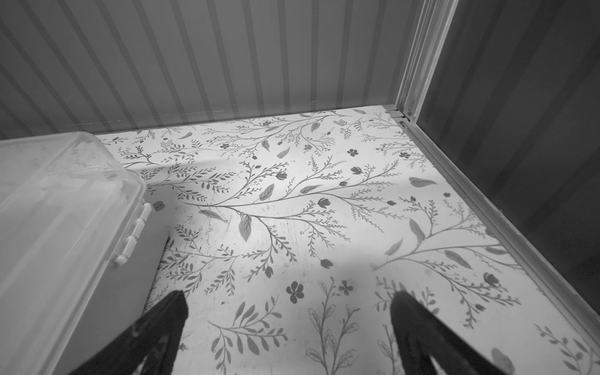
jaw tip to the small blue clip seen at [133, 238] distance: 14.8cm
